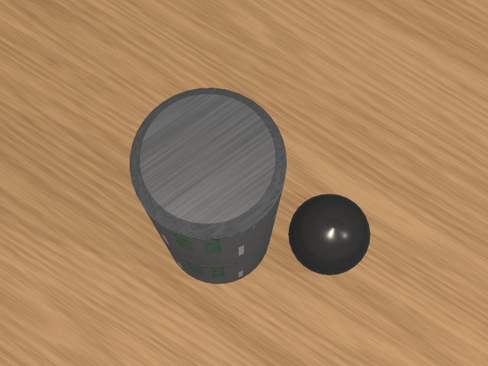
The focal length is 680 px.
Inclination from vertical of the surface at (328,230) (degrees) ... 80 degrees
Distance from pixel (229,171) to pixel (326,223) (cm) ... 10.4 centimeters
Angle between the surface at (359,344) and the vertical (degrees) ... 90 degrees
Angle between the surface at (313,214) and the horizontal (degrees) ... 35 degrees
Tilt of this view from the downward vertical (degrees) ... 15 degrees
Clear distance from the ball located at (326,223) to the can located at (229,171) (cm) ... 0.9 centimeters
